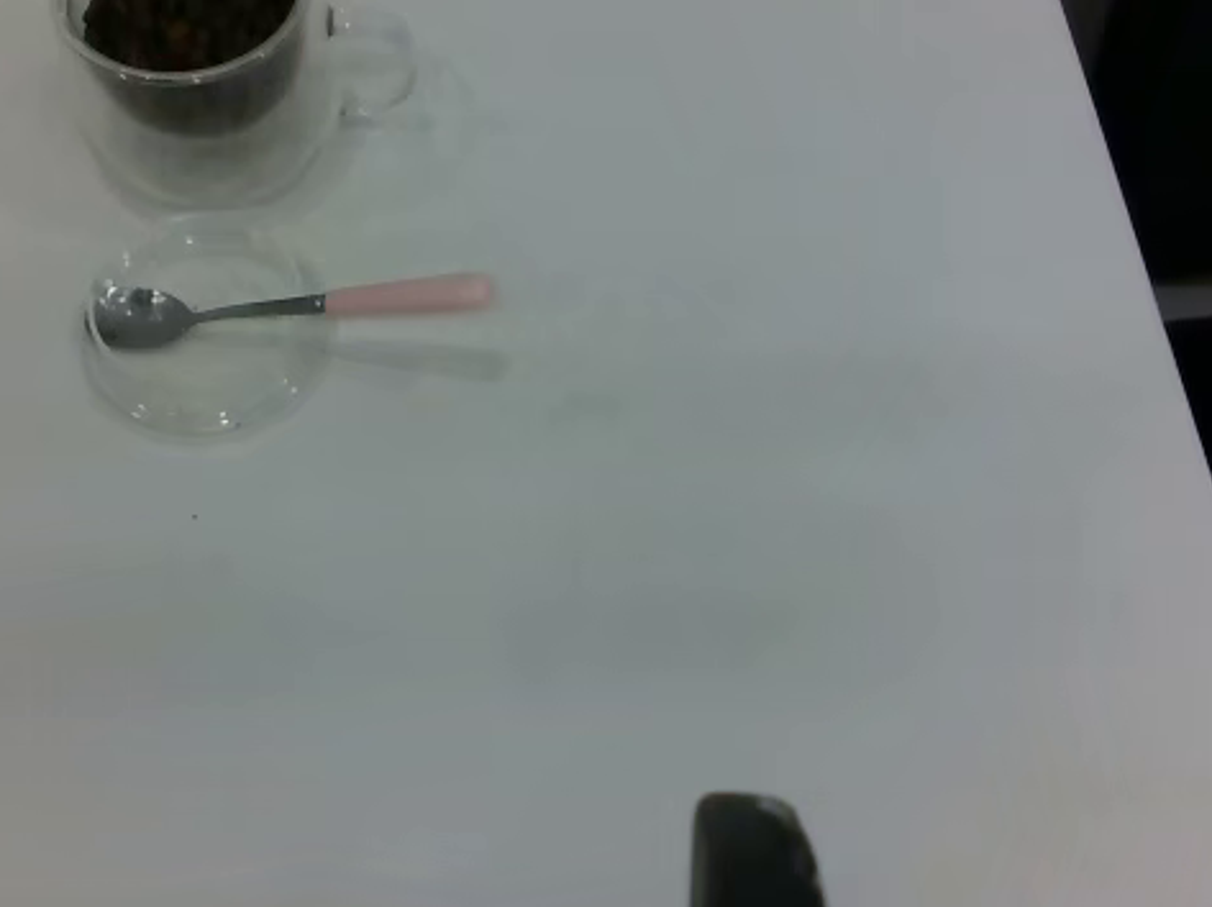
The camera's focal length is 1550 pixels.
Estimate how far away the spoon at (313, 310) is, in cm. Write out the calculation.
Actual size ≈ 14.0 cm
Edge pixels: (93, 319), (490, 304)
Apparent size = √((490 - 93)² + (319 - 304)²) = 397 px
Depth = focal length · actual size / apparent size = 1550 · 14.0 / 397 = 54.7 cm
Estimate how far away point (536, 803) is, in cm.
47.0
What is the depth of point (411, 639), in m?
0.495
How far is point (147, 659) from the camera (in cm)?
49.2
